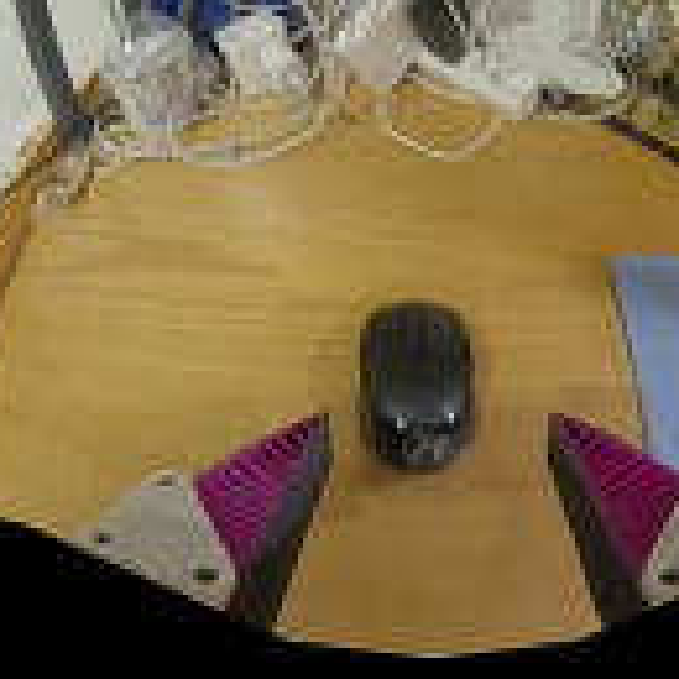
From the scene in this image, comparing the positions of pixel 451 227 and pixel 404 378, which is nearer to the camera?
pixel 404 378

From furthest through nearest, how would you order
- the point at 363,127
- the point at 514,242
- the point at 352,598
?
the point at 363,127
the point at 514,242
the point at 352,598

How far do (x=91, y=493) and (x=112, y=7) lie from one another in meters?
0.560

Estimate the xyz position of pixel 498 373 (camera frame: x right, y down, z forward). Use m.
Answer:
(0.092, 0.022, 0.258)

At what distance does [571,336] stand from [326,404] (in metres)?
0.156

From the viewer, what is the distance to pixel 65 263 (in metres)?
0.338

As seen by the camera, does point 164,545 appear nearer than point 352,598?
Yes

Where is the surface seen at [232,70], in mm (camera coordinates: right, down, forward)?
(-118, -253, 386)

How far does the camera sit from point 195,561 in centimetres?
8.5

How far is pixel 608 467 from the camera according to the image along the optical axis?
11.1 centimetres

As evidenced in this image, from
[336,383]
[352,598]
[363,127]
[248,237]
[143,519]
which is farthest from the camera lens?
[363,127]

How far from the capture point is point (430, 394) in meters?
0.218

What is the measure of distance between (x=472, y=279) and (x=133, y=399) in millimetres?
239

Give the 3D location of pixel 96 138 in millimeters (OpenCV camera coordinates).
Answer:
(-262, -184, 388)

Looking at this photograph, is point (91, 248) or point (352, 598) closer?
point (352, 598)

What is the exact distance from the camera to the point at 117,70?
32.4 cm

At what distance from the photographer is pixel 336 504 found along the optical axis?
0.239 m

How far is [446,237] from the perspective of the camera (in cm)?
30.4

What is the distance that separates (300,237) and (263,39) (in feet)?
0.690

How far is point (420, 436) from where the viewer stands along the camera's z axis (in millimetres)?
213

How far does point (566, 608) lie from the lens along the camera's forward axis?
19.2cm

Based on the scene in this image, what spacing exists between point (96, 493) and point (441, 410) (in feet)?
0.742

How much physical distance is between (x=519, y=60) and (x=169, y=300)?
1.276ft
